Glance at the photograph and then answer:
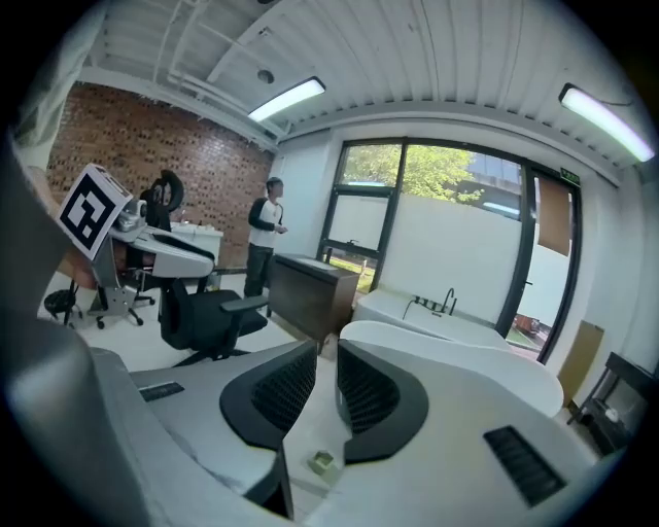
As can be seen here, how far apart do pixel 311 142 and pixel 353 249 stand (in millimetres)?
3630

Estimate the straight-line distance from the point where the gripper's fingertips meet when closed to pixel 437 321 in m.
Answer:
3.189

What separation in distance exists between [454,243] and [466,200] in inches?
40.27

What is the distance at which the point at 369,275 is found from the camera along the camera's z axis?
147.65 inches

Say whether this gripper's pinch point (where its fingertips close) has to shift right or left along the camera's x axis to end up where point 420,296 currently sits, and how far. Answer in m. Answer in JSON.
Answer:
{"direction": "right", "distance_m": 2.096}

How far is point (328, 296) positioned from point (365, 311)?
1.923ft

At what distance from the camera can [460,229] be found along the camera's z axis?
268.4 cm

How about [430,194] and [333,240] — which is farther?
[333,240]

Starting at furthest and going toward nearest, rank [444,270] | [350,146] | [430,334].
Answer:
[350,146]
[444,270]
[430,334]

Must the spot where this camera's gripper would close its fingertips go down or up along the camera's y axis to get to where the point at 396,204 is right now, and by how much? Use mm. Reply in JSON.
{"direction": "up", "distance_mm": 1446}

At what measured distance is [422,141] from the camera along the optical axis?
2.931m

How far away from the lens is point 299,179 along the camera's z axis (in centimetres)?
444.4

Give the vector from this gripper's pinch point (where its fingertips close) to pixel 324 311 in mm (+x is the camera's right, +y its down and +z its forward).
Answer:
(-13, 681, 2201)

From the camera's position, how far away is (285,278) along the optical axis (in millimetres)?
2723

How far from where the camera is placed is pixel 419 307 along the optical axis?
2889mm

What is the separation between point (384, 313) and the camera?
6.911 ft

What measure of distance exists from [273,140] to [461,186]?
19.702ft

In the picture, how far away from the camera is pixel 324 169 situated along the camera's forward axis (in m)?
3.908

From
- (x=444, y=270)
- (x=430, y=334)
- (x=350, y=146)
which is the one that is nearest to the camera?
(x=430, y=334)

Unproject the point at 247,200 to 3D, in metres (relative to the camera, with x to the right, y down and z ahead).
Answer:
(-2.721, -2.182, 4.875)

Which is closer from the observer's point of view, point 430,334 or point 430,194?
point 430,334

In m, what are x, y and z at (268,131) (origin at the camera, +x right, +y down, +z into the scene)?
(-2.054, -4.684, 4.383)

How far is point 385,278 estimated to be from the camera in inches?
140.52

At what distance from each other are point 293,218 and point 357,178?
217.2 centimetres

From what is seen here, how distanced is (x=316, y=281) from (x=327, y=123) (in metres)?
4.350

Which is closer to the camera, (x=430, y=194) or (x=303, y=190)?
(x=430, y=194)

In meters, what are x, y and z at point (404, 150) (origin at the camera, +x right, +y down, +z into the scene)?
(1.964, -2.833, 3.200)
